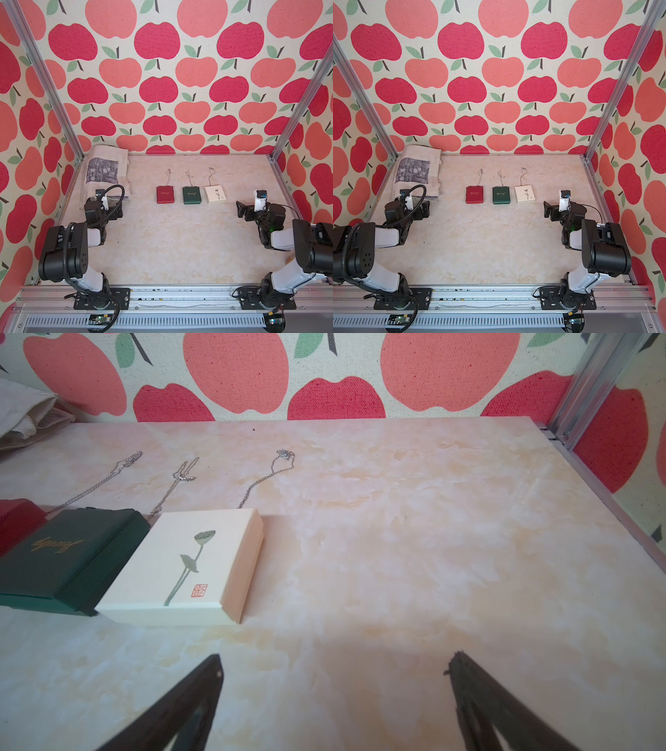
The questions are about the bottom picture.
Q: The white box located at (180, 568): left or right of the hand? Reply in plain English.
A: Relative to my fingers, the white box located at (180, 568) is on my left.
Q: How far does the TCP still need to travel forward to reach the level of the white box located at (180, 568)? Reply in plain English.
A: Measured along the approach axis, the fingertips are short of the white box located at (180, 568) by 7.7 cm.
